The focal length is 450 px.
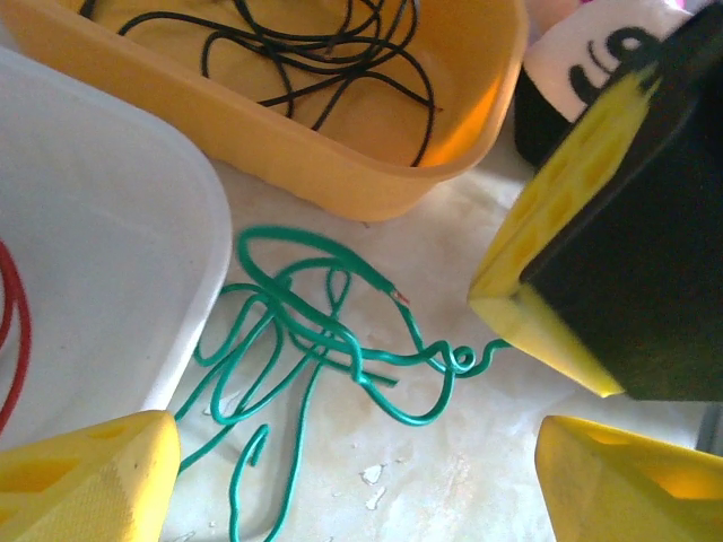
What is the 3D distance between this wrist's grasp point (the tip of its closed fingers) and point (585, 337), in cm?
5.0

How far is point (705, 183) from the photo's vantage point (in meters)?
0.059

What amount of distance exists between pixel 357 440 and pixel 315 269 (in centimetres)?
8.2

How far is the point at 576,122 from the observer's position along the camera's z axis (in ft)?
0.346

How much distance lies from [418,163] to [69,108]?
167 mm

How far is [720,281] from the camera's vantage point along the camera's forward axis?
6.6 centimetres

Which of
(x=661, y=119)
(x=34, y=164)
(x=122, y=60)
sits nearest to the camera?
(x=661, y=119)

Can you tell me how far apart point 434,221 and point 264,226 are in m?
0.092

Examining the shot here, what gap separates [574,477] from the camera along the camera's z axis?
0.262ft

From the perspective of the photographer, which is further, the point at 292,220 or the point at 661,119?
the point at 292,220

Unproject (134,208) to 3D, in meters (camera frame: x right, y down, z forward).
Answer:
(-0.095, -0.029, 0.192)

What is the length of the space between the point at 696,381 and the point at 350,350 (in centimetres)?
14.1

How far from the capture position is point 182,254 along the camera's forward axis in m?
0.198

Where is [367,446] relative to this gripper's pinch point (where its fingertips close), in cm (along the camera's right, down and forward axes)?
(0.5, 4.1, 10.2)

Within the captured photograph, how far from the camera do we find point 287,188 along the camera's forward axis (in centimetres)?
21.6

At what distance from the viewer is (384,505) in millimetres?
189

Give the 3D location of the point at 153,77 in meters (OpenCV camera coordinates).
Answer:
(-0.075, -0.073, 0.164)

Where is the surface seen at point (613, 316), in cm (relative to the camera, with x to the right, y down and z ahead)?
(4.6, 0.7, 7.8)

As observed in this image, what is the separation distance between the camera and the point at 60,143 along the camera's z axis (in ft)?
0.566

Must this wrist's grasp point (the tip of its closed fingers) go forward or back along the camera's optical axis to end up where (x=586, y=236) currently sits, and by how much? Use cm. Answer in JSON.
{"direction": "back", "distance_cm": 2.3}

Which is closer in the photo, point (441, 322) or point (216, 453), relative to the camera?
point (216, 453)

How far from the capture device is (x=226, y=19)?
0.829ft

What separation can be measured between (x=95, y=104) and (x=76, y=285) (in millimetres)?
78

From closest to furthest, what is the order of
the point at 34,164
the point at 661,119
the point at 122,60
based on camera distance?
the point at 661,119, the point at 122,60, the point at 34,164

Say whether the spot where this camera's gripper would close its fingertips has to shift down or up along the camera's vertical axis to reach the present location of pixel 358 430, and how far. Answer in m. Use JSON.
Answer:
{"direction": "down", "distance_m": 0.035}

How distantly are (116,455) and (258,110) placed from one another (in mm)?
127
